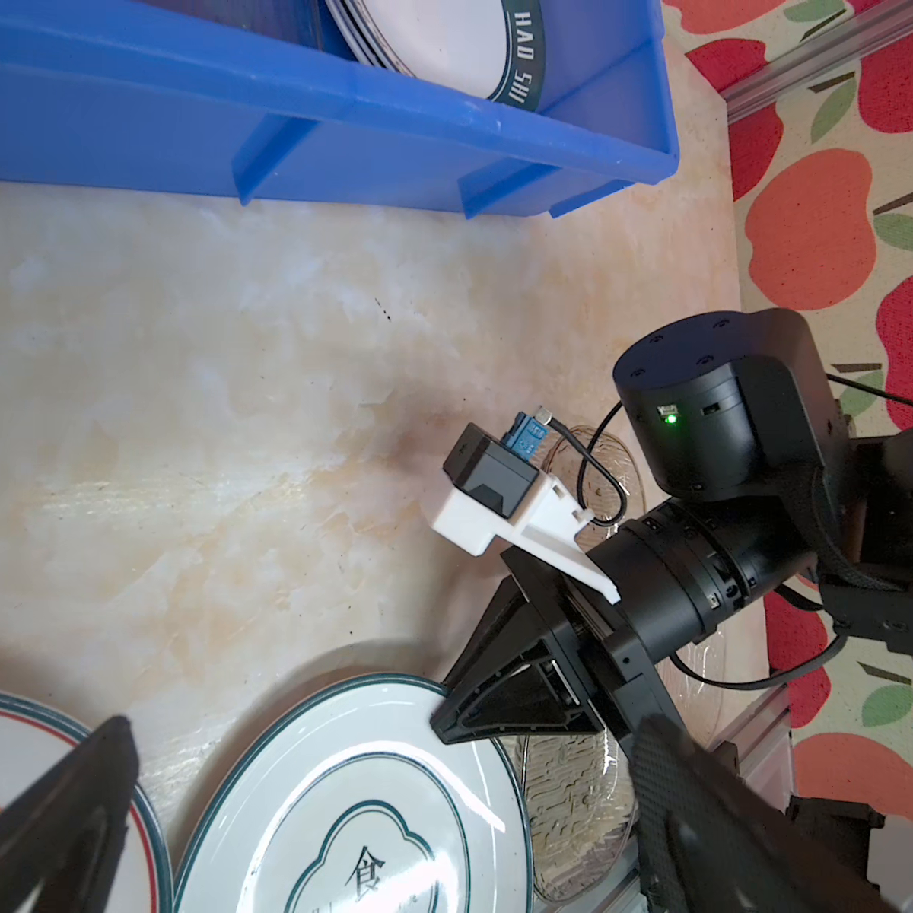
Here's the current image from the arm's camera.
- In image terms, is the plate at 360,815 left of the end effector? Answer in JSON.
- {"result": true}
- How much approach distance remains between the fingertips and the plate at 360,815? Use cm. Answer in JSON.
- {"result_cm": 8.6}
